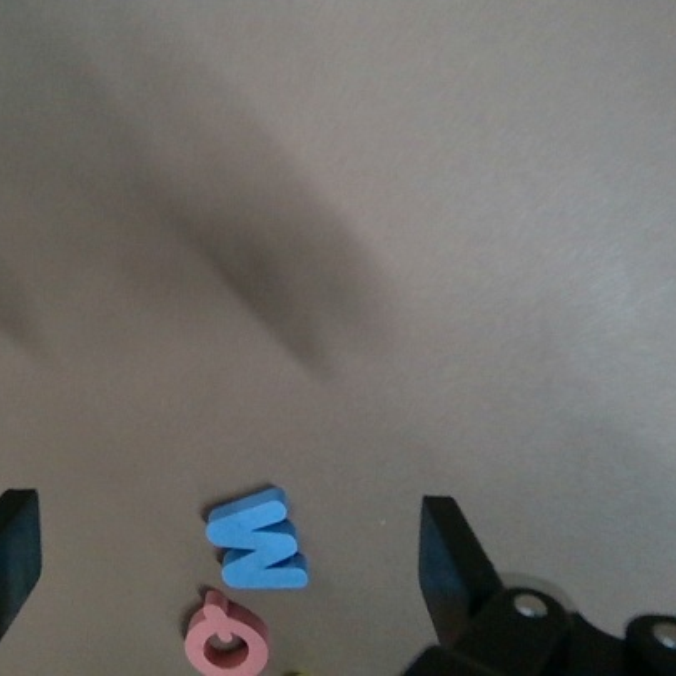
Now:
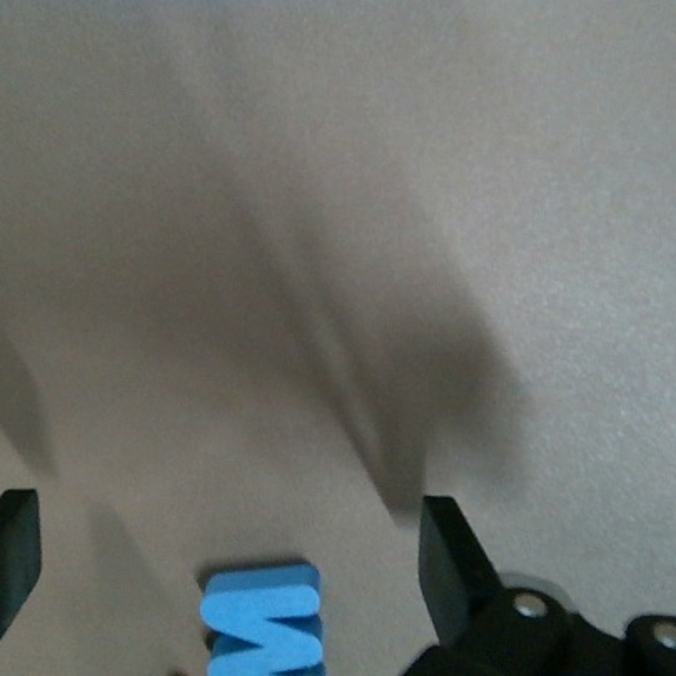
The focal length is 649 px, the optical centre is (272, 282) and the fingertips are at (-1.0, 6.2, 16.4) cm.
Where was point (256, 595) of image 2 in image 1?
[243, 515]
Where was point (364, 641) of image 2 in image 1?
[328, 532]
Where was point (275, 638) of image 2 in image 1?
[263, 542]
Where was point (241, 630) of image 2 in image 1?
[237, 542]
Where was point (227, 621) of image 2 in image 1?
[227, 539]
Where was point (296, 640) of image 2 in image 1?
[278, 540]
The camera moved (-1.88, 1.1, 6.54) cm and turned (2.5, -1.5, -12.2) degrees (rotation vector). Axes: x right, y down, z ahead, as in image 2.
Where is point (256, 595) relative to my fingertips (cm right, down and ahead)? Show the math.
Same point in image 1: (243, 515)
Lens distortion: small
With the camera's turn undone = (243, 515) rotated by (-2.5, 1.5, 12.2) degrees = (207, 537)
Parallax in y = 537 - 595 = -58 px
Pixels from centre = 537 - 282 = 255 px
Depth = (focal length * move down - pixels from centre * move ahead) / parallax = (649 * 1.1 - 255 * 6.54) / (-58) = (713.9 - 1667.7) / (-58) = -953.8 / (-58) = 16.4 cm
Right of the camera = (x - centre x) * depth / focal length = (256 - 272) * 16.4 / 649 = -0.4 cm
Down from the camera = (y - centre y) * depth / focal length = (595 - 282) * 16.4 / 649 = 7.9 cm
From the fingertips = (right, down, depth) - fingertips = (-0.4, 7.9, 16.4) - (-1.0, 6.2, 16.4) = (0.6, 1.7, 0.0) cm
Between the fingers? maybe
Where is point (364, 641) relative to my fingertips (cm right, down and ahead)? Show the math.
Same point in image 1: (328, 532)
Lens distortion: small
With the camera's turn undone = (328, 532) rotated by (-2.5, 1.5, 12.2) degrees = (288, 574)
Parallax in x = 288 - 364 = -76 px
Pixels from centre = 288 - 272 = 16 px
Depth = (focal length * move right - pixels from centre * move ahead) / parallax = (649 * (-1.88) - 16 * 6.54) / (-76) = (-1220.12 - 104.64) / (-76) = -1324.76 / (-76) = 17.4 cm
Right of the camera = (x - centre x) * depth / focal length = (364 - 272) * 17.4 / 649 = 2.5 cm
Down from the camera = (y - centre y) * depth / focal length = (641 - 282) * 17.4 / 649 = 9.6 cm
From the fingertips = (right, down, depth) - fingertips = (2.5, 9.6, 17.4) - (-1.0, 6.2, 16.4) = (3.5, 3.4, 1.0) cm
Between the fingers? no
